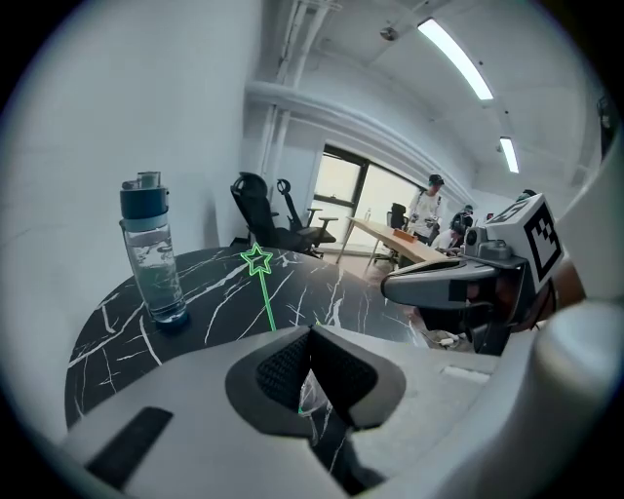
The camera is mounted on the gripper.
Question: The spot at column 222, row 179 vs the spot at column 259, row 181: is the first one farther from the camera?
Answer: Yes.

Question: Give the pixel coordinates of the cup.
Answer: column 314, row 389

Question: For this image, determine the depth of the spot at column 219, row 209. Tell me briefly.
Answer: The depth of the spot at column 219, row 209 is 130.7cm.

